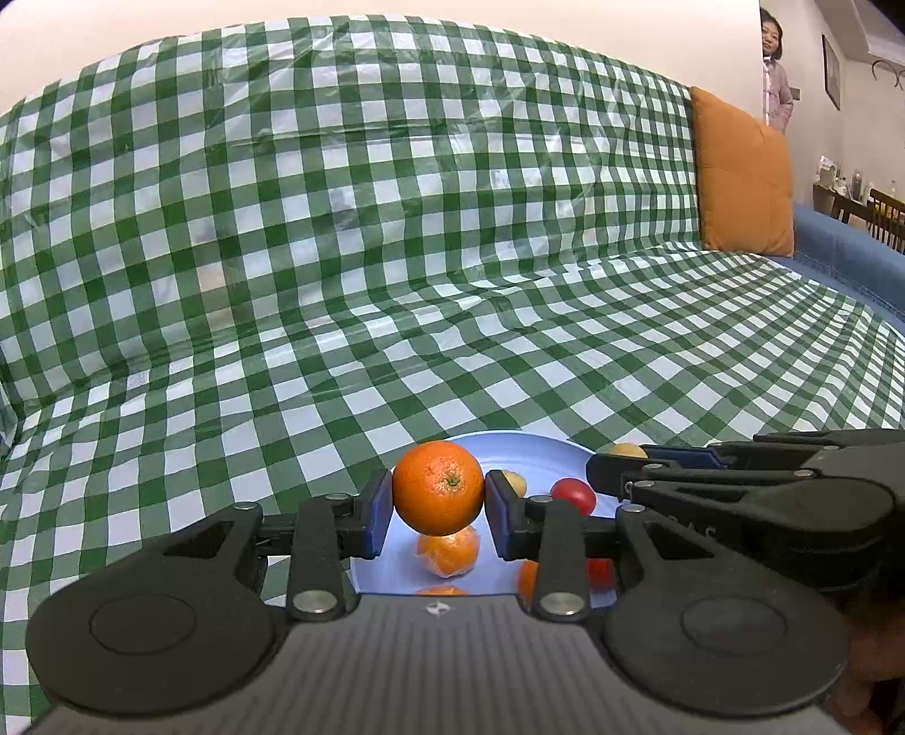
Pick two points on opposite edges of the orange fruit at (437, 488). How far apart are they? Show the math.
Actual span ≈ 3.6 cm
Edges: (437, 440), (437, 536)
Apparent span = 536 - 440 = 96 px
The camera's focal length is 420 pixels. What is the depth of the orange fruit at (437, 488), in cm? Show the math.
Distance = focal length × actual span / apparent span = 420 × 3.6 / 96 = 15.8 cm
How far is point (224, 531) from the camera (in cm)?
8.2
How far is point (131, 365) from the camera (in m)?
0.420
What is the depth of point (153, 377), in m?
0.418
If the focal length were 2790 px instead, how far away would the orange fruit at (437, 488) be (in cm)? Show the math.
Distance = focal length × actual span / apparent span = 2790 × 3.6 / 96 = 104.6 cm
